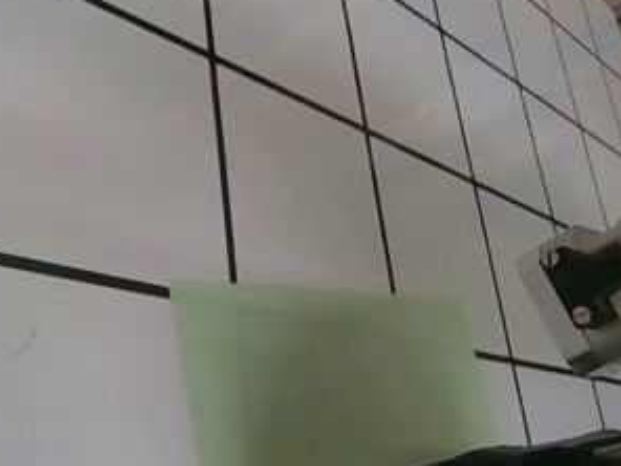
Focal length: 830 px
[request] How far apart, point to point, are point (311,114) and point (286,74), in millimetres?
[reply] 20 millimetres
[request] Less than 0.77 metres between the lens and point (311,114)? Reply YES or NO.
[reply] YES
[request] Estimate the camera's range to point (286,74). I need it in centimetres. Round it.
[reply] 35 centimetres
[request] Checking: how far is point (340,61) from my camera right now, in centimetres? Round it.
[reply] 39 centimetres
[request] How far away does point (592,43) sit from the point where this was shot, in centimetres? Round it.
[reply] 76 centimetres
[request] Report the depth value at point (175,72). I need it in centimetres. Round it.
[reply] 30 centimetres
